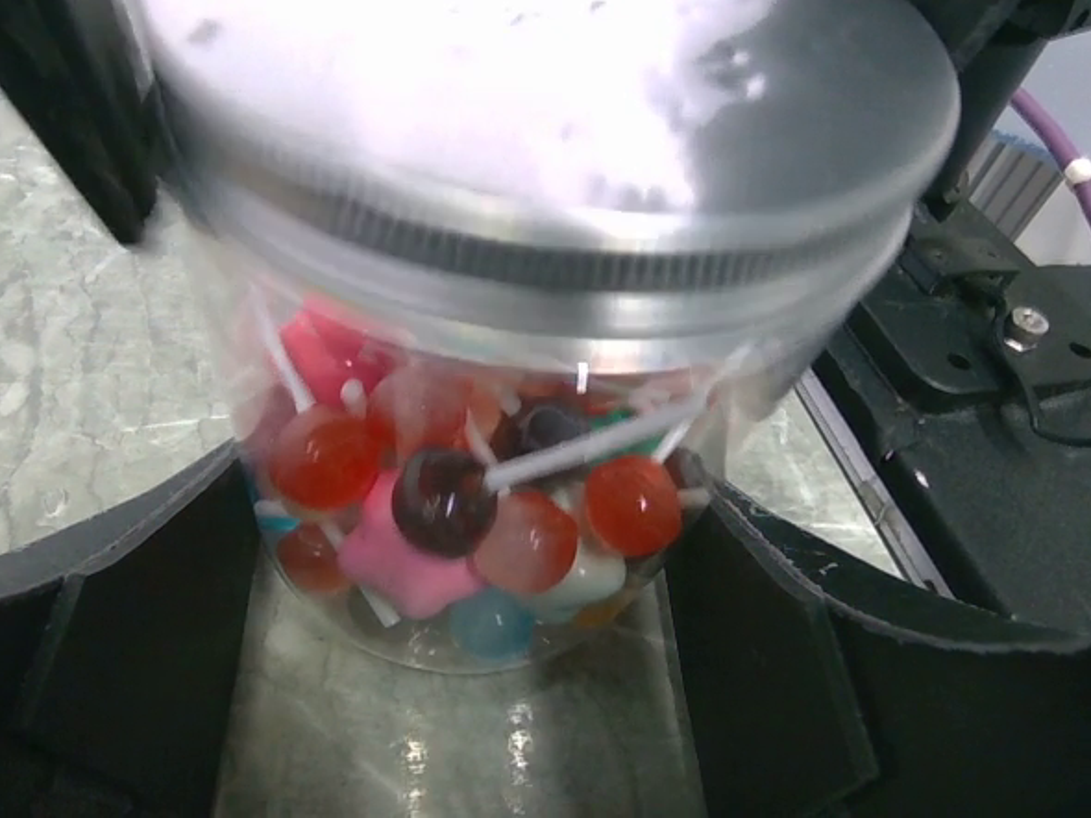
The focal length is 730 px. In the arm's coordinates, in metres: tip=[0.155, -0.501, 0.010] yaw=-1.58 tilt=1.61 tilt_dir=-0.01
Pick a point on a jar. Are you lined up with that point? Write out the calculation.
Jar: at (542, 198)
Spot straight below the gripper: (467, 500)
Error right in the picture ≈ 0.000 m
Error up in the picture ≈ -0.034 m, ignoring height (the point only appears above the landing spot because of the viewpoint)
Picture right, in the arm's axes = (cos(yaw), sin(yaw)) = (cos(-1.58), sin(-1.58)) = (-0.009, -1.000)
Picture up, in the arm's axes = (-sin(yaw), cos(yaw)) = (1.000, -0.009)
Move = error right × picture right + error up × picture up = 0.000 × (-0.009, -1.000) + (-0.034) × (1.000, -0.009) = (-0.034, 0.000) m
Goal = tip + move = (0.155, -0.501) + (-0.034, 0.000) = (0.121, -0.501) m
Distance to move = √((-0.034)² + 0.000²) = 0.034 m
Lined up (within 0.02 m)? 0.034 ≥ 0.02, so no
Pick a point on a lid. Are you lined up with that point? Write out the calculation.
Lid: at (664, 115)
Spot straight below the gripper: (467, 500)
Error right in the picture ≈ 0.012 m
Error up in the picture ≈ -0.024 m, ignoring height (the point only appears above the landing spot because of the viewpoint)
Picture right, in the arm's axes = (cos(yaw), sin(yaw)) = (cos(-1.58), sin(-1.58)) = (-0.009, -1.000)
Picture up, in the arm's axes = (-sin(yaw), cos(yaw)) = (1.000, -0.009)
Move = error right × picture right + error up × picture up = 0.012 × (-0.009, -1.000) + (-0.024) × (1.000, -0.009) = (-0.024, -0.012) m
Goal = tip + move = (0.155, -0.501) + (-0.024, -0.012) = (0.131, -0.513) m
Distance to move = √((-0.024)² + (-0.012)²) = 0.027 m
Lined up (within 0.02 m)? 0.027 ≥ 0.02, so no
